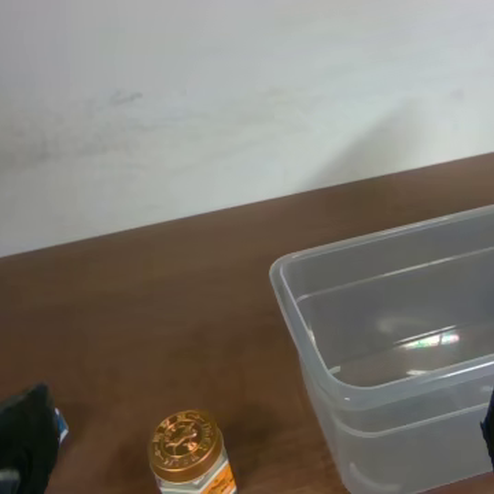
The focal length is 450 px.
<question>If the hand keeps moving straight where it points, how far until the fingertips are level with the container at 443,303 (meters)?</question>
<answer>Around 0.218 meters.</answer>
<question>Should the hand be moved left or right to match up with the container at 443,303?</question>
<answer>Right.</answer>
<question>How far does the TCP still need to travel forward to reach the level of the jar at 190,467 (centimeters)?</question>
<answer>Around 8.4 centimeters.</answer>
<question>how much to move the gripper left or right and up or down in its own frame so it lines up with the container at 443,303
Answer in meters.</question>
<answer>Right by 0.129 meters; down by 0.117 meters.</answer>
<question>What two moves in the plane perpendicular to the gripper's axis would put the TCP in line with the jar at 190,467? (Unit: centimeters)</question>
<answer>Left by 4.3 centimeters; down by 12.8 centimeters.</answer>
